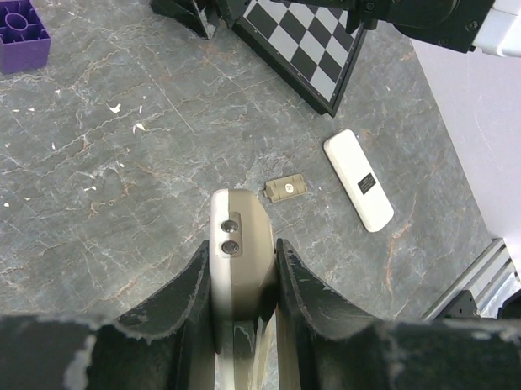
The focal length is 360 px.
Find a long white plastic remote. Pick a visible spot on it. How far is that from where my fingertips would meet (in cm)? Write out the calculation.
Where the fingertips would meet: pixel (247, 248), depth ≈ 14.9 cm
Long white plastic remote: pixel (342, 147), depth ≈ 46.0 cm
Forward = object depth - fingertip depth = 46.0 - 14.9 = 31.1 cm
Right of the fingertips ≈ 11.5 cm
Down from the fingertips ≈ -8.9 cm
Straight-line distance = √(forward² + right² + down²) = √(31.1² + 11.5² + (-8.9)²) = 34.3 cm
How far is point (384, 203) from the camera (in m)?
0.482
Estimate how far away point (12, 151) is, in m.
0.265
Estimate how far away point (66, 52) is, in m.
0.305
